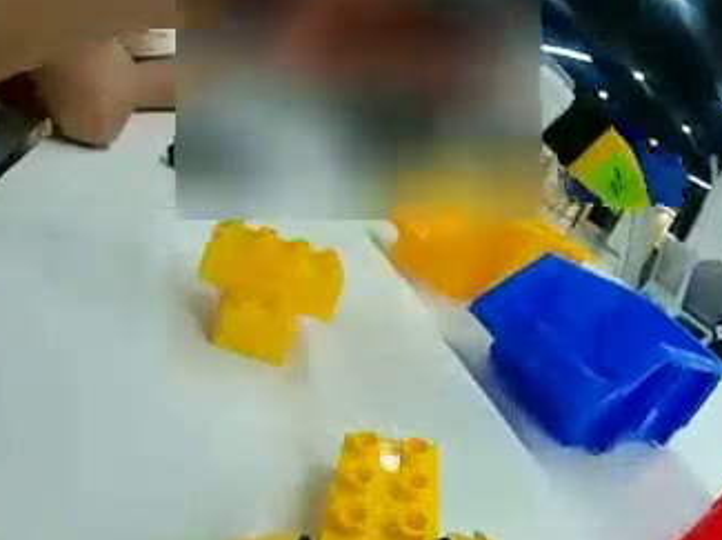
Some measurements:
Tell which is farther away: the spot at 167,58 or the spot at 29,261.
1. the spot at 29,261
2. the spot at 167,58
2. the spot at 167,58
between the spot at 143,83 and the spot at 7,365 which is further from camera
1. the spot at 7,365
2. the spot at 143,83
2. the spot at 143,83
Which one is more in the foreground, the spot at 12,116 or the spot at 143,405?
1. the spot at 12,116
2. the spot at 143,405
2. the spot at 143,405
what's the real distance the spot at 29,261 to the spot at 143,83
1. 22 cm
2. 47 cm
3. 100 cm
2. 47 cm
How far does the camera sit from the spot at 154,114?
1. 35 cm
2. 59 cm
2. 59 cm
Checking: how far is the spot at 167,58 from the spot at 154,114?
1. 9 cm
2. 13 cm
1. 9 cm
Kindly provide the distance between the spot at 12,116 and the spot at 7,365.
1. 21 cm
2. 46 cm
2. 46 cm
